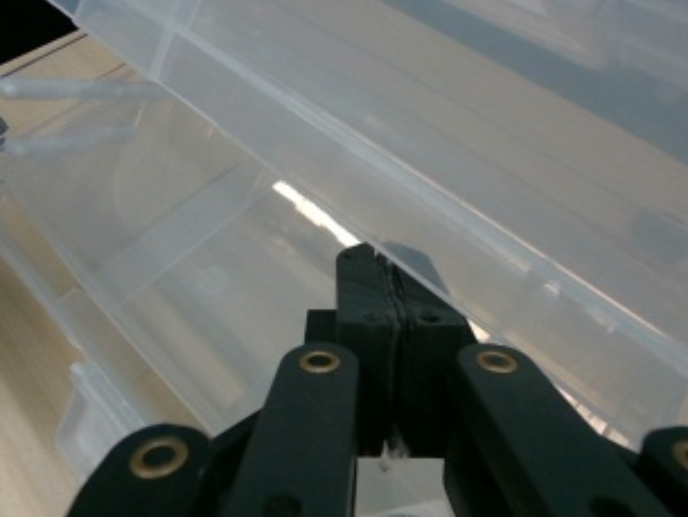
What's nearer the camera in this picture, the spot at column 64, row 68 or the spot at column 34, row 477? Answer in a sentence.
From the camera's viewpoint, the closer of the spot at column 64, row 68 and the spot at column 34, row 477 is the spot at column 34, row 477.
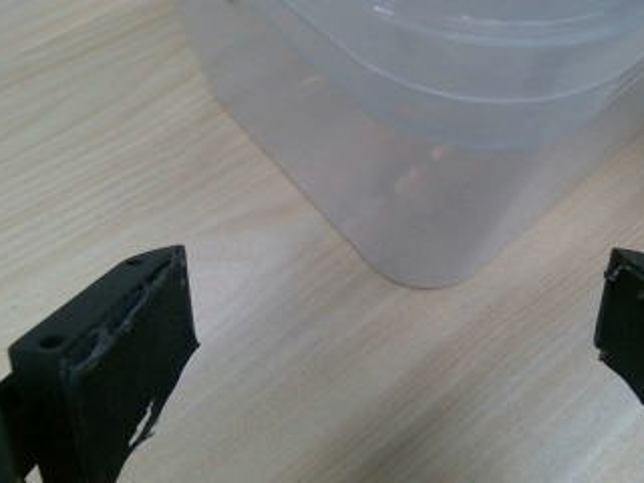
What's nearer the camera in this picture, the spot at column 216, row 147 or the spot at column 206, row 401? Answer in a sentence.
From the camera's viewpoint, the closer of the spot at column 216, row 147 and the spot at column 206, row 401 is the spot at column 206, row 401.
